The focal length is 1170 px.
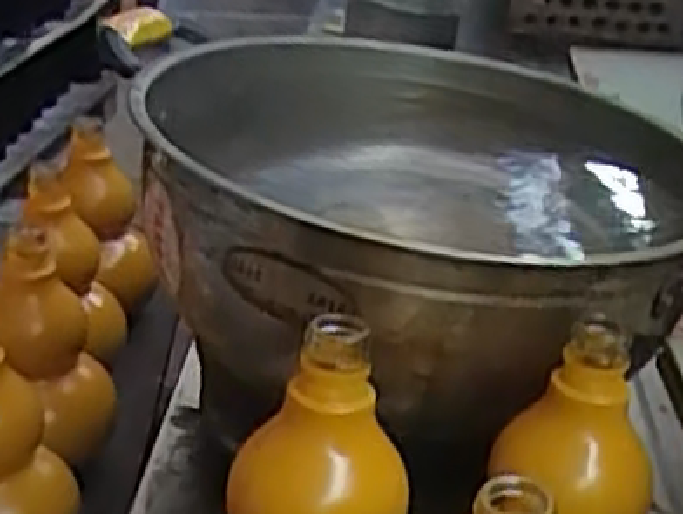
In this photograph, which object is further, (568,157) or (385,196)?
(568,157)

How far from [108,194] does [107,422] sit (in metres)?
0.210

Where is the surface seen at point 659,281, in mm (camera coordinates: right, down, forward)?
(144, 11, 521)

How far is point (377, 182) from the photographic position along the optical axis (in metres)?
0.637

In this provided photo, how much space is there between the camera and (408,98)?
742 millimetres

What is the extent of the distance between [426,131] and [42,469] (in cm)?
30.7

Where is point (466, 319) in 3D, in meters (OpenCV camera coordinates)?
(0.054, 0.027, 0.504)

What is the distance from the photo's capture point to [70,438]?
2.699ft

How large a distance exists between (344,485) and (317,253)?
0.339 feet

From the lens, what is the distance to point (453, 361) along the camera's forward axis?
1.724 feet

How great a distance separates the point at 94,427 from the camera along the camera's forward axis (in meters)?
0.825

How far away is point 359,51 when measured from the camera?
29.65 inches

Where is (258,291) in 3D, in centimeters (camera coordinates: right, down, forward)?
(-3.5, 1.5, 51.4)

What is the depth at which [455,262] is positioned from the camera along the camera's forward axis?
1.573 ft

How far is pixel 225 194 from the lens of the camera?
19.97 inches

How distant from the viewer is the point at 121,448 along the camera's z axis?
83.4cm

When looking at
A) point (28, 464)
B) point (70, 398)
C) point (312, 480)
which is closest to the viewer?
point (312, 480)

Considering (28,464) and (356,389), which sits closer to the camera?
(356,389)

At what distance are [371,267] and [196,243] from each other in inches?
3.80

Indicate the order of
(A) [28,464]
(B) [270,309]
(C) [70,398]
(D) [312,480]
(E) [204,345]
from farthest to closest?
(C) [70,398], (A) [28,464], (E) [204,345], (B) [270,309], (D) [312,480]

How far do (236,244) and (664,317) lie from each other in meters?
0.205

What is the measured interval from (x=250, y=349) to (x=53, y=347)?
290 mm

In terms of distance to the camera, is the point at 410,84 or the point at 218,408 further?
the point at 410,84
